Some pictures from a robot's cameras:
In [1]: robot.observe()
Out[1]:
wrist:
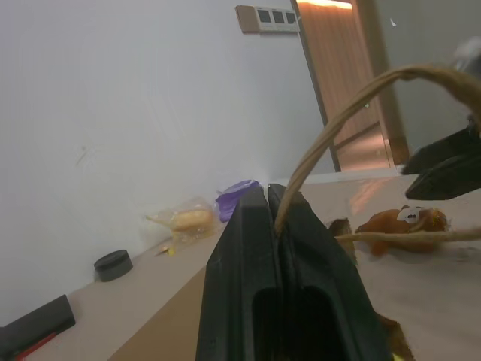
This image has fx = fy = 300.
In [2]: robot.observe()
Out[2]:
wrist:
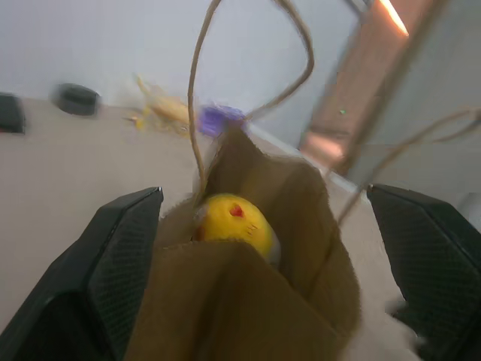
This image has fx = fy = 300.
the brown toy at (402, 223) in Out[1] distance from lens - 34.8 centimetres
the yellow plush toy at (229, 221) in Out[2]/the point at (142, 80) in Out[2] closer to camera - the yellow plush toy at (229, 221) in Out[2]
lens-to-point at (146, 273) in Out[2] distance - 8.4 centimetres
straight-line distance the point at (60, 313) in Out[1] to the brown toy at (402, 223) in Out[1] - 52.9 centimetres
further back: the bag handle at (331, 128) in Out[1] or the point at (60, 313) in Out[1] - the point at (60, 313) in Out[1]
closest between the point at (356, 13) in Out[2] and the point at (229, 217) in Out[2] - the point at (229, 217) in Out[2]
